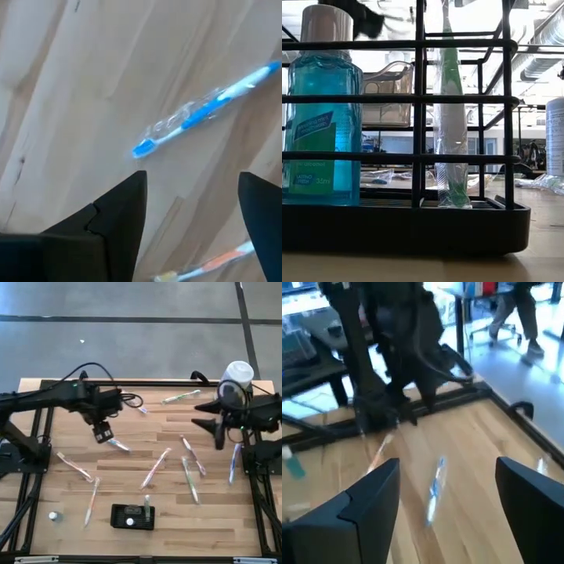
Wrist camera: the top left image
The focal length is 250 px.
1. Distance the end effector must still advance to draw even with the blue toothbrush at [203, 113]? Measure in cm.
18 cm.
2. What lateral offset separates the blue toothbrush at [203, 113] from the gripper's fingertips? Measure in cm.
Right: 3 cm.
